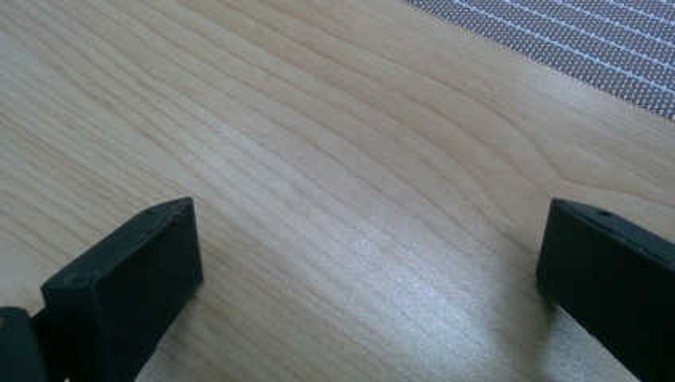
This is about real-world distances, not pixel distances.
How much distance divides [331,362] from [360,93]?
3.44 inches

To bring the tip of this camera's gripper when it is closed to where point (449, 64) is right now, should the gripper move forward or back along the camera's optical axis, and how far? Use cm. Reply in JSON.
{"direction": "forward", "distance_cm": 1.8}

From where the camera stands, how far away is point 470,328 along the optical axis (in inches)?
3.52

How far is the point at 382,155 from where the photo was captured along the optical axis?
0.113 meters

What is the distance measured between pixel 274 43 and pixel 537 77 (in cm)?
10.1

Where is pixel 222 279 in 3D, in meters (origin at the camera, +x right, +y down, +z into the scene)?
(-0.031, 0.024, 0.095)

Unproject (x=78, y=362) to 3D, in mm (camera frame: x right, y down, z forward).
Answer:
(-41, 27, 54)

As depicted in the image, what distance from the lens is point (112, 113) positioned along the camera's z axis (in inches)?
4.74

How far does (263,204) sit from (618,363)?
0.102 metres

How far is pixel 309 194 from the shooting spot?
0.106 metres

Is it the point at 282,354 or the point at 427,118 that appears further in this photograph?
the point at 427,118

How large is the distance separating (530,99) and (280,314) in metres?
0.111

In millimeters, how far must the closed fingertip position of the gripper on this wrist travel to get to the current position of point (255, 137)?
44

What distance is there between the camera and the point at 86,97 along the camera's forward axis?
12.4cm

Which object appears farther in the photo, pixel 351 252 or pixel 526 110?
pixel 526 110

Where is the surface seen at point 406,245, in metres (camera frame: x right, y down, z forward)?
(0.020, 0.016, 0.099)

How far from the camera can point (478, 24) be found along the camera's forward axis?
14.0 centimetres

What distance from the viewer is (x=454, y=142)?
0.115 meters

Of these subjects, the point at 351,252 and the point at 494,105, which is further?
the point at 494,105

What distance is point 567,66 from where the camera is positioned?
5.13 inches

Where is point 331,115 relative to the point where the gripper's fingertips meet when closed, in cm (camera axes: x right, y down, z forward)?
(-1.0, -3.3, 0.8)

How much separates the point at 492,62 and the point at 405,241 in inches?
3.18

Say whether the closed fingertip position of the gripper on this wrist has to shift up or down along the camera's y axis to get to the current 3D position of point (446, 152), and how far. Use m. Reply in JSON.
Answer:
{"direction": "up", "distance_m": 0.019}

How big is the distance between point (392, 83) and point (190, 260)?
3.57 inches

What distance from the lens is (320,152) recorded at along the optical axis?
11.3 cm

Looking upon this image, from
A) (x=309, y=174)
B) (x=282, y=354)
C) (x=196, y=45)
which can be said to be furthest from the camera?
(x=196, y=45)

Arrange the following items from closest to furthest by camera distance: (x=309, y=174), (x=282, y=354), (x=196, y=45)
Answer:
(x=282, y=354) → (x=309, y=174) → (x=196, y=45)
